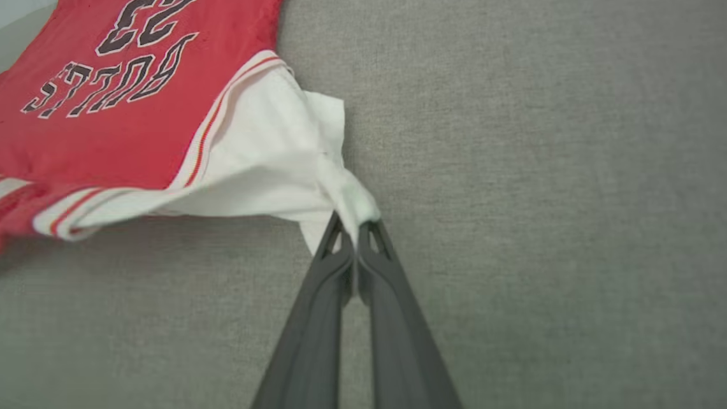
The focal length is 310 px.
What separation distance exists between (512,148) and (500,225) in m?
0.04

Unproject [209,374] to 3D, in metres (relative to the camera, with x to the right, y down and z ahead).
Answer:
(-0.075, 0.083, 0.148)

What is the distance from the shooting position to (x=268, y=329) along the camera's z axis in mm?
147

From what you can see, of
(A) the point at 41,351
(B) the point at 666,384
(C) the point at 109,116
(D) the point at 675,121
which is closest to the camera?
(B) the point at 666,384

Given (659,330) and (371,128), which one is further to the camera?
(371,128)

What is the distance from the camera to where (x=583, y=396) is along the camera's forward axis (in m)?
0.11

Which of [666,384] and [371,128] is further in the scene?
[371,128]

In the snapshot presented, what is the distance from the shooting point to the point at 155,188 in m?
0.17

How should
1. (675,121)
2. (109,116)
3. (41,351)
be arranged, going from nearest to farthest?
(675,121)
(41,351)
(109,116)

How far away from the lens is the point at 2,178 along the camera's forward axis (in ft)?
0.68

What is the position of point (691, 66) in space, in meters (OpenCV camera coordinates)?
(0.159, -0.066, 0.144)

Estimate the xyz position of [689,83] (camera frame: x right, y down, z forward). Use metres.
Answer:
(0.154, -0.057, 0.142)

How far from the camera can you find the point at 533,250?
0.438 feet

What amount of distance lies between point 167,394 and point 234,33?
0.23 m

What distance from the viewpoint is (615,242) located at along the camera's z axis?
12.7 cm

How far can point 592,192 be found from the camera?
13.5 centimetres

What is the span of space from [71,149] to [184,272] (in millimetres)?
134

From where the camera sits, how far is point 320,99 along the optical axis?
16.8 cm

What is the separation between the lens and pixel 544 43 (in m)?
0.16

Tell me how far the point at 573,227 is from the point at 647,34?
116 mm

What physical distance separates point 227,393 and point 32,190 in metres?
0.19

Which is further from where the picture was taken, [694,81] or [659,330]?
[694,81]
